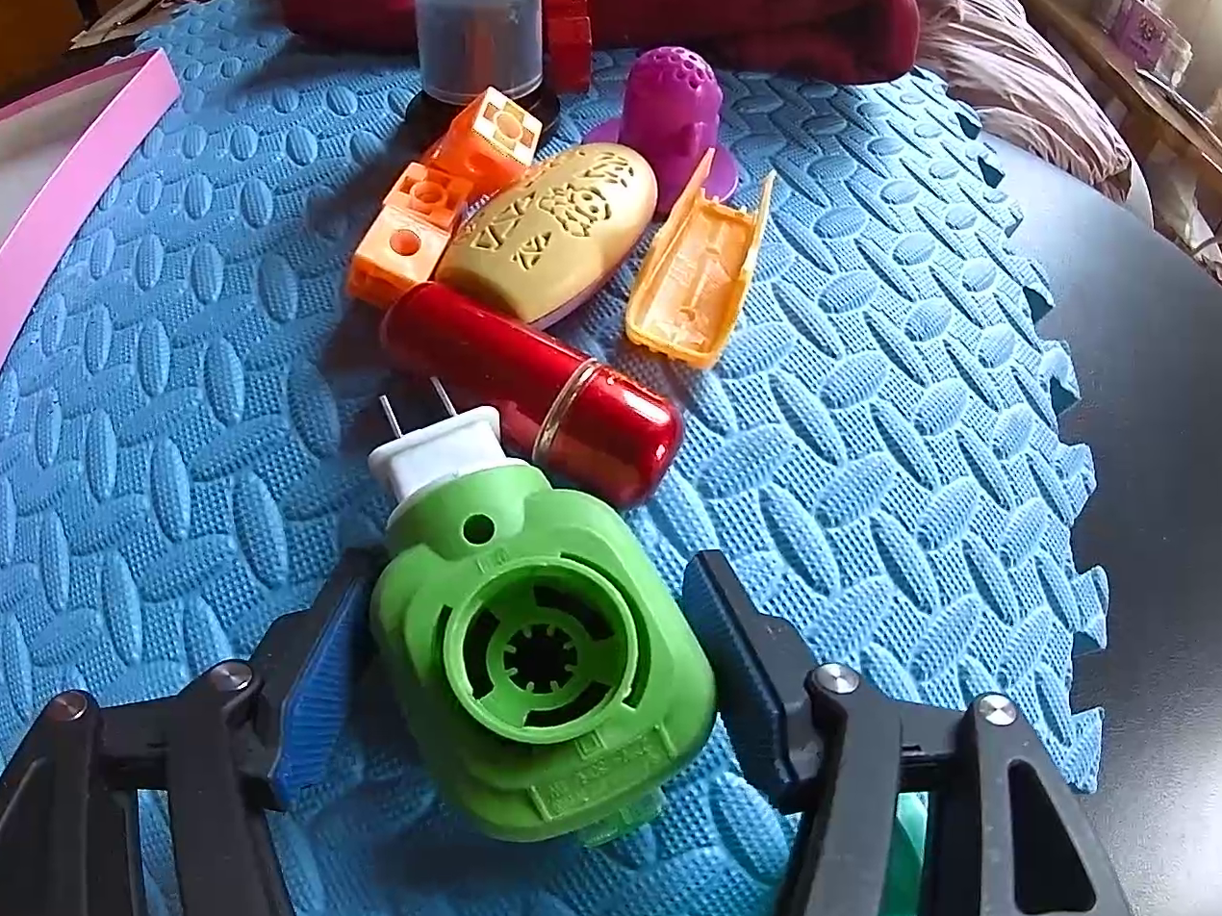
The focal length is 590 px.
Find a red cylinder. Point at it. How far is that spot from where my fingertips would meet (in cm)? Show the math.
Where the fingertips would meet: pixel (537, 564), depth ≈ 12.9 cm
Red cylinder: pixel (535, 395), depth ≈ 11.9 cm
Forward = object depth − fingertip depth = 11.9 − 12.9 = -1.0 cm
Right of the fingertips ≈ 0.0 cm
Down from the fingertips ≈ -3.8 cm
Total distance = √(forward² + right² + down²) = √((-1.0)² + 0.0² + (-3.8)²) = 3.9 cm
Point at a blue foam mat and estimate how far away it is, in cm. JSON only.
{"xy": [160, 405], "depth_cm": 14.7}
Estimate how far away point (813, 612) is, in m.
0.118
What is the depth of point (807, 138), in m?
0.209
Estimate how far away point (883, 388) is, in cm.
14.9
